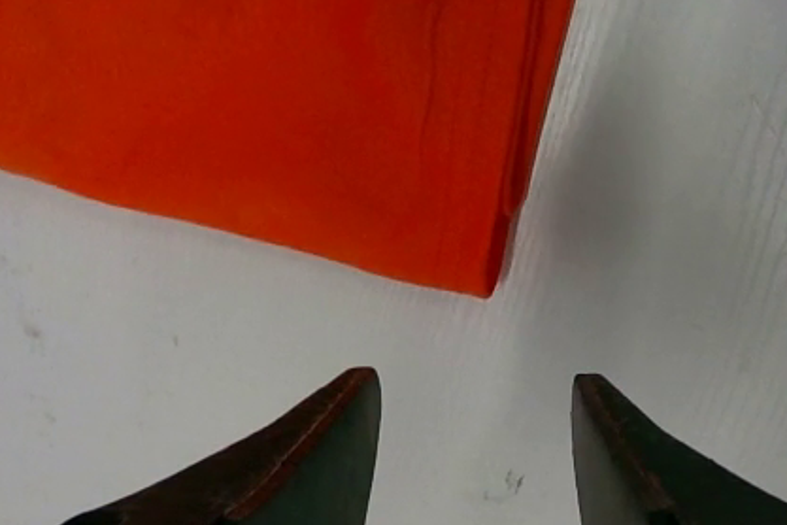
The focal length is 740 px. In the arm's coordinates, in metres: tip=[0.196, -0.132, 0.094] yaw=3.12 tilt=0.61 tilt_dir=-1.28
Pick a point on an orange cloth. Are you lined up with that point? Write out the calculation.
Orange cloth: pixel (285, 40)
Where the gripper would land if lowered straight down: (542, 280)
Offset right in the image ≈ -0.072 m
Offset up in the image ≈ 0.069 m
Image right, in the arm's axes = (cos(yaw), sin(yaw)) = (cos(3.12), sin(3.12)) = (-1.000, 0.022)
Image up, in the arm's axes = (-sin(yaw), cos(yaw)) = (-0.022, -1.000)
Move = offset right × image right + offset up × image up = -0.072 × (-1.000, 0.022) + 0.069 × (-0.022, -1.000) = (0.070, -0.071) m
New position = tip + move = (0.196, -0.132) + (0.070, -0.071) = (0.266, -0.203) m
Length of the move = √(0.070² + (-0.071)²) = 0.100 m
Lined up (within 0.02 m)? 0.100 ≥ 0.02, so no
